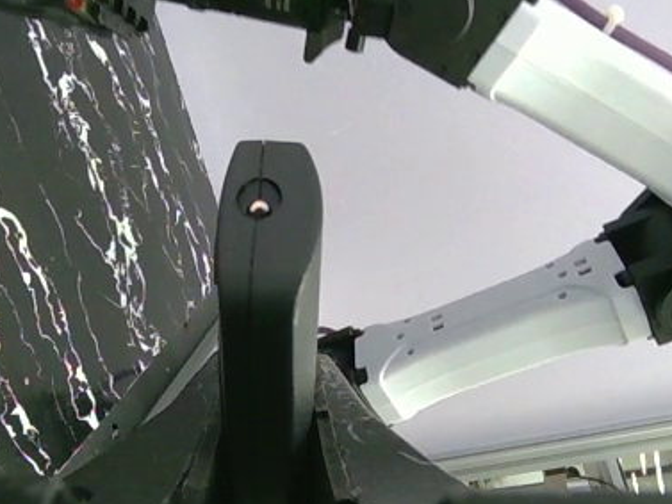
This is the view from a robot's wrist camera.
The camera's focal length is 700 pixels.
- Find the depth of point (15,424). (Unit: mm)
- Around 336 millimeters
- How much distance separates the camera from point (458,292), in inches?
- Around 33.4 inches
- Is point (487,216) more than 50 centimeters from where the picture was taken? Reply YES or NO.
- YES
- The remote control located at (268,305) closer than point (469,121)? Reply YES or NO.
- YES
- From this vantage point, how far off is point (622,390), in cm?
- Around 86.3 centimeters
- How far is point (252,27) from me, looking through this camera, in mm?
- Around 776 millimeters
